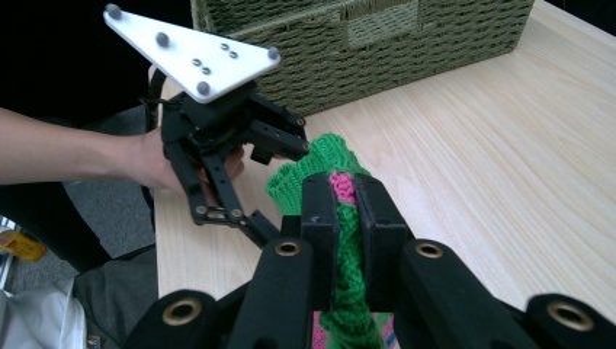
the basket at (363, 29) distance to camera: 32.8 cm.
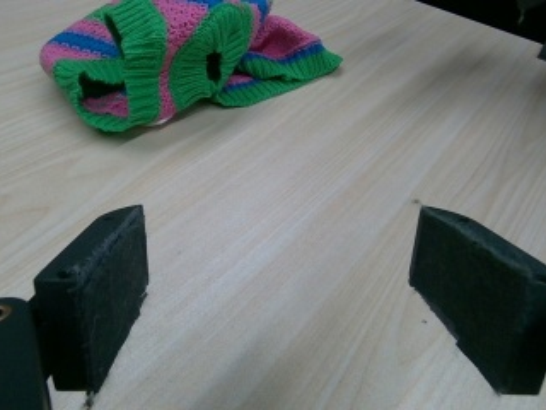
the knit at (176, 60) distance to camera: 20.4 cm.
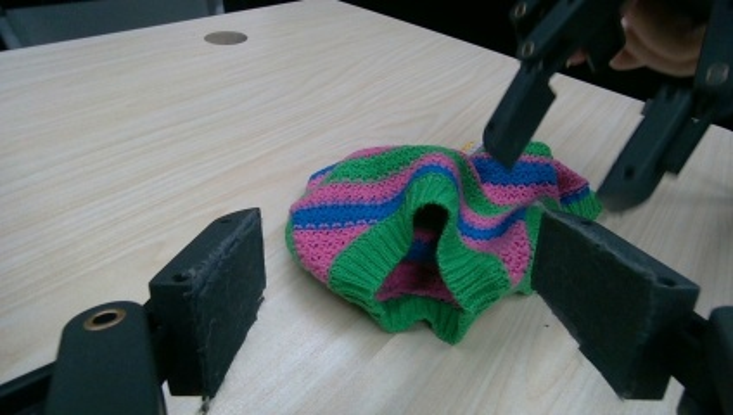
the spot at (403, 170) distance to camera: 19.8 cm.
